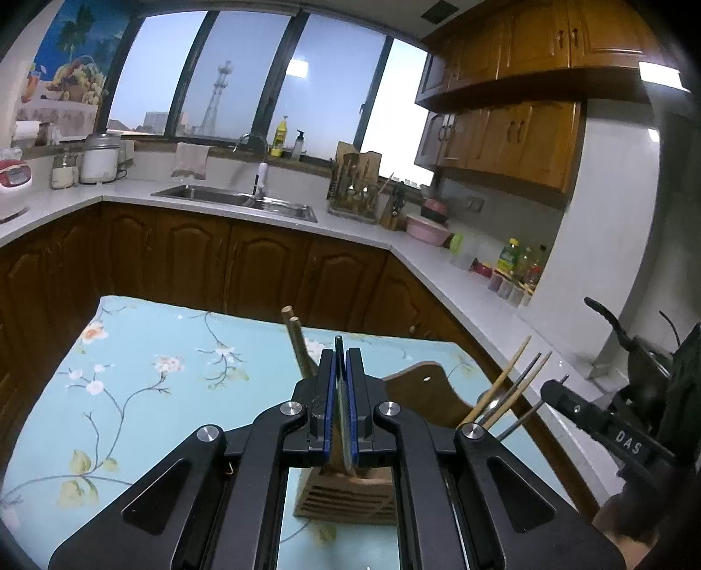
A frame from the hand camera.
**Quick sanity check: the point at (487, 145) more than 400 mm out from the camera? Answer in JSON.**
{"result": true}

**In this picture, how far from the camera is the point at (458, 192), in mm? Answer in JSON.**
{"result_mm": 1505}

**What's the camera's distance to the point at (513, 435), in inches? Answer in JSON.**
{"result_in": 13.8}

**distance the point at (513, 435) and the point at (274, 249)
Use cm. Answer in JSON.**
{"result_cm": 103.9}

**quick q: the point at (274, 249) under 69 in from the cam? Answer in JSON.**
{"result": true}

